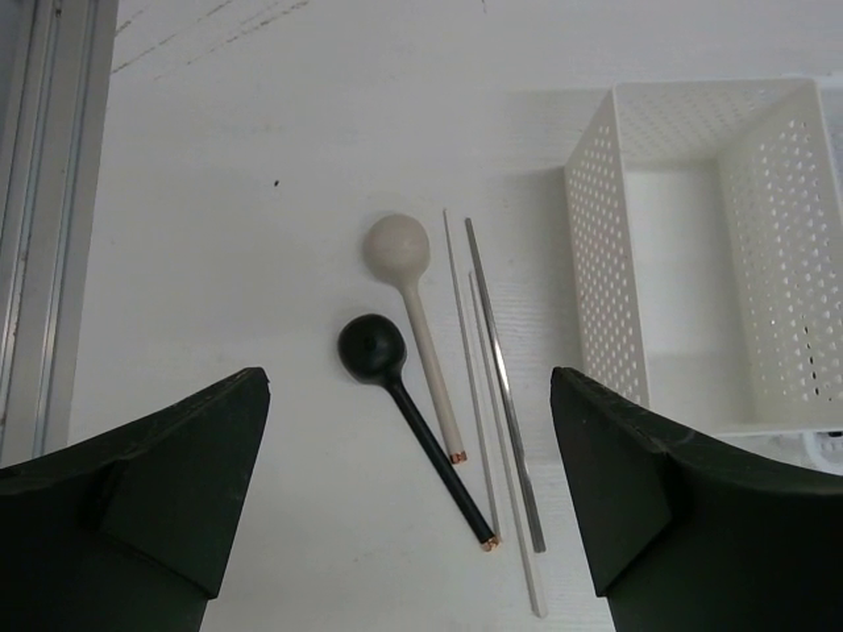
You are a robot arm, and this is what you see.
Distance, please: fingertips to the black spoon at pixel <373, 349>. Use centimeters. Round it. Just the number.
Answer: 19
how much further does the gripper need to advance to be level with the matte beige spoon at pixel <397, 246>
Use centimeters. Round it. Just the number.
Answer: 18
